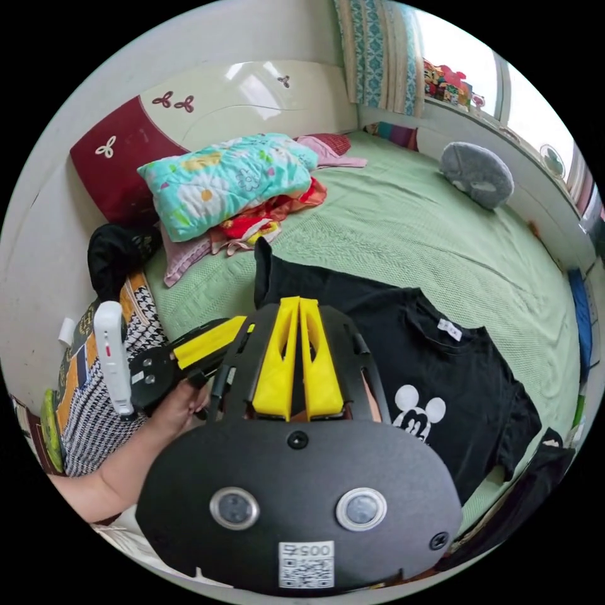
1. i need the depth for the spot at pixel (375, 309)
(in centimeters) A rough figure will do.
34 cm
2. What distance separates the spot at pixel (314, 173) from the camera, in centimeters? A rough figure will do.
65 cm
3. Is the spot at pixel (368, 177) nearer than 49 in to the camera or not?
yes
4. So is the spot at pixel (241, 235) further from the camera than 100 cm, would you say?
no
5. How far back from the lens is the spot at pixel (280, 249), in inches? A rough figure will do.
18 in
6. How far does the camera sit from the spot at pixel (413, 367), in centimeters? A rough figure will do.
29 cm
